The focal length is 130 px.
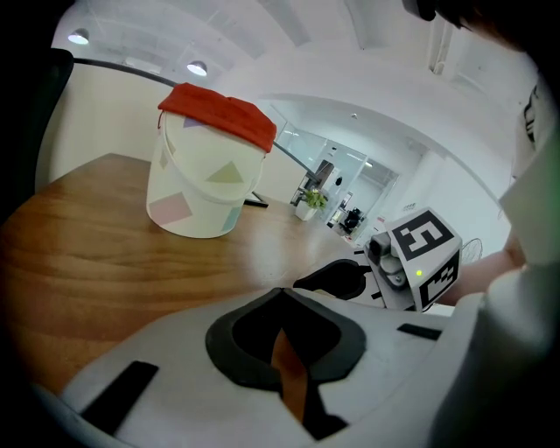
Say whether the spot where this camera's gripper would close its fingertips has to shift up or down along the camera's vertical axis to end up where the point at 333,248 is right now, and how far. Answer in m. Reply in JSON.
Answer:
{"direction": "down", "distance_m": 0.039}

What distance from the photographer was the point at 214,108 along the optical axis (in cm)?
9.9

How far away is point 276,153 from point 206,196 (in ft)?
2.491

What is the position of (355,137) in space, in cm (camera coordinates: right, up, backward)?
(198.2, 225.9, -284.7)

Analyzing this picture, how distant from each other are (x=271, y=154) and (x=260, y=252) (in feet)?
2.325

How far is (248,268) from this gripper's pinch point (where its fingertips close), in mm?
100

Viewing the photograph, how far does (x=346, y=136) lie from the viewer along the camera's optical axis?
296.4 cm

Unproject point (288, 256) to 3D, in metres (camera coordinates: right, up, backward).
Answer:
(0.016, -0.071, -0.272)

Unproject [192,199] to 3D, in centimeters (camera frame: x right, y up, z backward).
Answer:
(-11.1, 3.0, -14.5)

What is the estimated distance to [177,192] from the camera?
13.5cm

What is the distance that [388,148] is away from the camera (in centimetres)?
244.8

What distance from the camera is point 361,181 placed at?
3.558 metres

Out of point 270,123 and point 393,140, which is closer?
point 270,123

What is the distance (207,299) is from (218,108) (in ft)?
0.653

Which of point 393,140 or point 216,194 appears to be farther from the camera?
point 393,140

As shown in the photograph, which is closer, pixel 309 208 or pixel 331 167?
pixel 309 208

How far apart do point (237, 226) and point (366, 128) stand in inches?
160.96

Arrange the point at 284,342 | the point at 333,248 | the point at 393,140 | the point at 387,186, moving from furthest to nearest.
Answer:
the point at 387,186 → the point at 393,140 → the point at 333,248 → the point at 284,342

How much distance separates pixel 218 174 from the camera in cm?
14.7

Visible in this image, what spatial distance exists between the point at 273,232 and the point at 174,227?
0.731 ft

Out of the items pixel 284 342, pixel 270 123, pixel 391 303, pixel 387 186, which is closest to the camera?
pixel 391 303

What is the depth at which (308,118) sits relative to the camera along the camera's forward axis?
11.249 feet

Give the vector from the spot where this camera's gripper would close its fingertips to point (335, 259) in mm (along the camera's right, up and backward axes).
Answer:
(71, 1, -69)

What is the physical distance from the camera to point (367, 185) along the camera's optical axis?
349.5 cm

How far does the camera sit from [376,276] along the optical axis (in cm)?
12.6

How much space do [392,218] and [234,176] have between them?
2.739 metres

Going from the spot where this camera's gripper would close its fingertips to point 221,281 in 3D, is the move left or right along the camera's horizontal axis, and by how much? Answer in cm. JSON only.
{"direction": "left", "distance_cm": 8.1}
